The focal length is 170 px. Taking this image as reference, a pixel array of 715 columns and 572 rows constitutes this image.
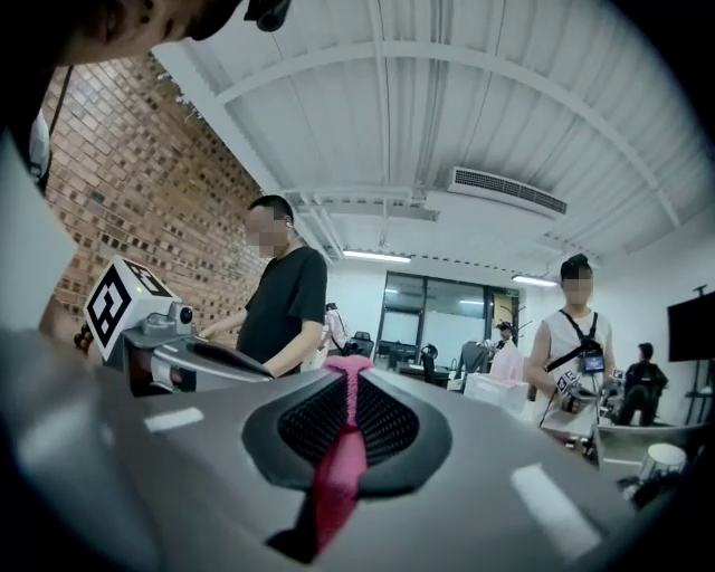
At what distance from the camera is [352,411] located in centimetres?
9.6

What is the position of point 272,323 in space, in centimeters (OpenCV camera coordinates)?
(-32.3, 19.7, 57.0)

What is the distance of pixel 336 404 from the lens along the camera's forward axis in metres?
0.087

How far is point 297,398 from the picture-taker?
0.064 meters

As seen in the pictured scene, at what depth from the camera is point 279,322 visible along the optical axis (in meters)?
0.575

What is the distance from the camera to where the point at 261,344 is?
55.0 centimetres

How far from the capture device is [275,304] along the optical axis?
58.9 cm

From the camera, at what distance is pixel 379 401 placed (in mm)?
79

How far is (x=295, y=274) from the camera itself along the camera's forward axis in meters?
0.627

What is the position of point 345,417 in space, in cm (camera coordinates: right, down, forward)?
(-0.9, 10.2, 9.5)

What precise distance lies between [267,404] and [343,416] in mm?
65

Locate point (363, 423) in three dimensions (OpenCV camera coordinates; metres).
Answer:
(0.003, 0.102, 0.089)

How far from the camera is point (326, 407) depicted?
79mm
